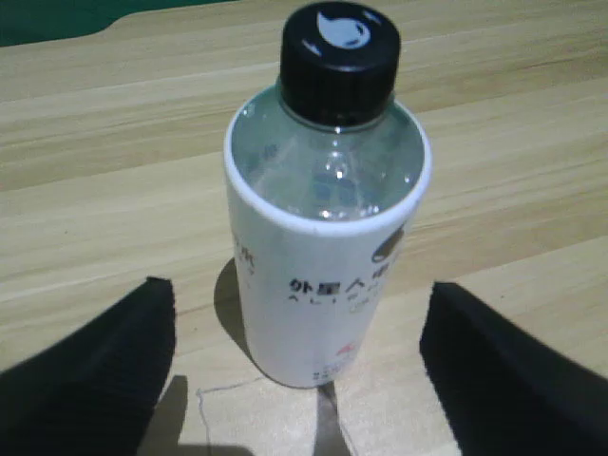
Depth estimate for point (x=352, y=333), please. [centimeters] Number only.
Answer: 19.6
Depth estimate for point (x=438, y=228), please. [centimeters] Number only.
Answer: 31.5
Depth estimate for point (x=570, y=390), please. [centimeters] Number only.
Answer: 7.2
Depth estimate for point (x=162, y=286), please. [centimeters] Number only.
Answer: 11.1
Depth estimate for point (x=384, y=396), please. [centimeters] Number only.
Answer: 24.9
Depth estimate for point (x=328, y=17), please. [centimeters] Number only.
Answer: 11.7
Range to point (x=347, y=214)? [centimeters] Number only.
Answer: 12.8
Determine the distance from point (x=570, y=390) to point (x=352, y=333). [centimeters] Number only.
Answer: 12.8
